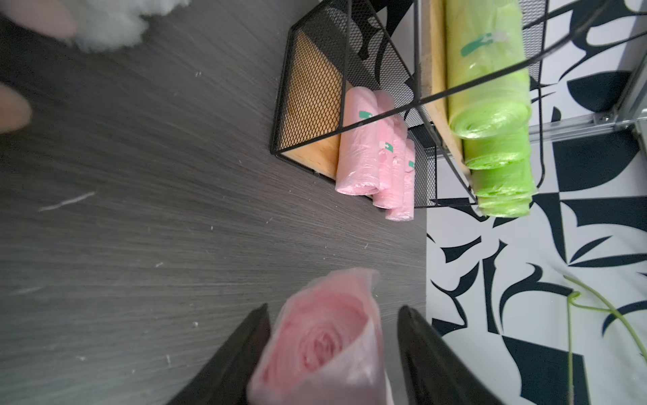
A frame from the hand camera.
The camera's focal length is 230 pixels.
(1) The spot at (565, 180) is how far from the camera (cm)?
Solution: 55.8 cm.
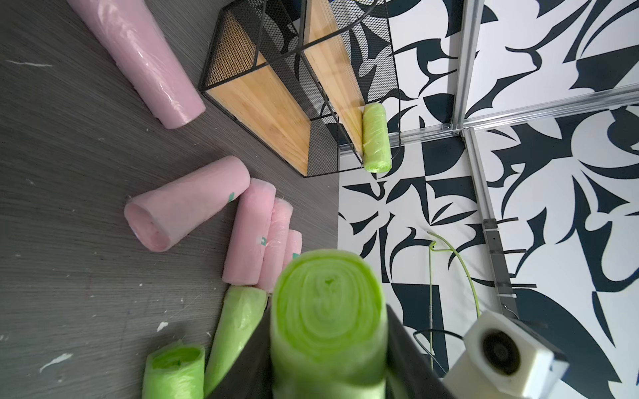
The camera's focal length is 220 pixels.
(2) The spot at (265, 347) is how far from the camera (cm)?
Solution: 7.2 cm.
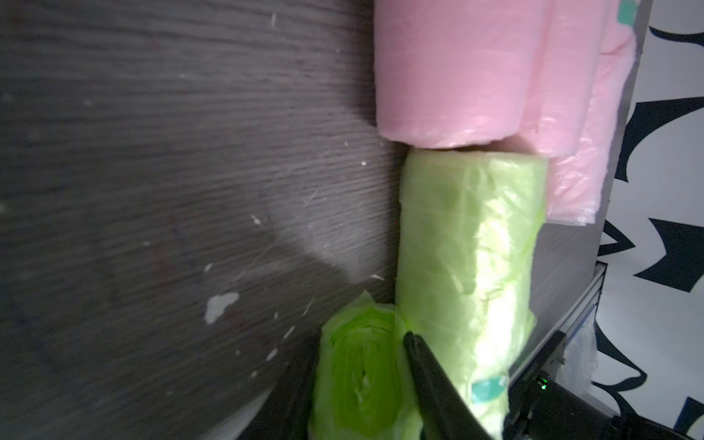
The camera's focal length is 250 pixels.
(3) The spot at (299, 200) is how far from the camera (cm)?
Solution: 8.2 cm.
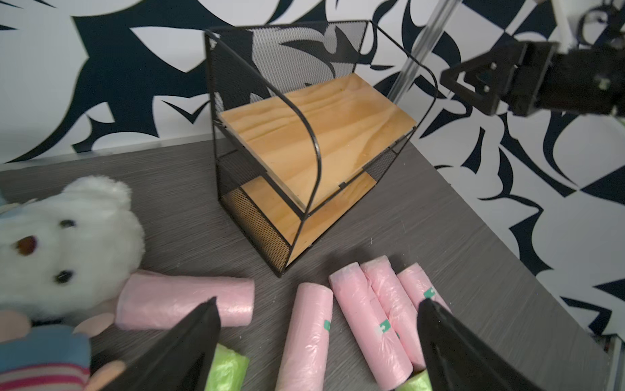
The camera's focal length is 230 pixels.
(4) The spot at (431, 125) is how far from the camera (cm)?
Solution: 68.0 cm.
